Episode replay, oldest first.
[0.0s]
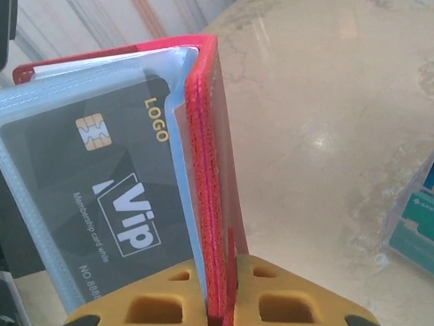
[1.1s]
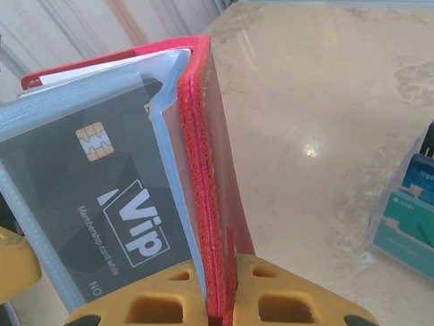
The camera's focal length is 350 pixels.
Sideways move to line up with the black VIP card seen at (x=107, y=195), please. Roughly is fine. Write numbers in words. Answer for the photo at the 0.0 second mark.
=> Four centimetres left.
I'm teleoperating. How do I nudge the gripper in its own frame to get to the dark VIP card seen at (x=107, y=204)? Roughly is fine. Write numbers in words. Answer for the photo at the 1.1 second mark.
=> Four centimetres left, then zero centimetres up, then three centimetres forward.
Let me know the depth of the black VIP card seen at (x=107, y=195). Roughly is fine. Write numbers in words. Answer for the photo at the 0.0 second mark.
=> Twelve centimetres.
